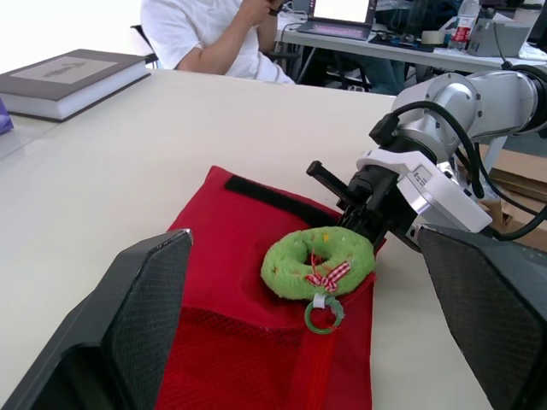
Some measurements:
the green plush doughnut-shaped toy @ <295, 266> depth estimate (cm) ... 20.6
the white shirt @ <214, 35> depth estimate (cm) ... 104.6
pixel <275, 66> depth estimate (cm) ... 115.9
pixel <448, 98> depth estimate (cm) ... 26.2
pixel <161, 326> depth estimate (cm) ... 7.7
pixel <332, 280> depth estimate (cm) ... 19.5
